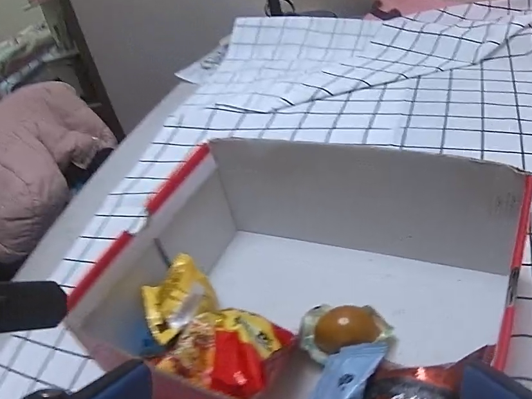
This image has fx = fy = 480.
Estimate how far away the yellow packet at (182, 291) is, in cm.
37.0
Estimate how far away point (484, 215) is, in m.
0.35
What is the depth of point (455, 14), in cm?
76.8
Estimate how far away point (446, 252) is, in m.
0.40
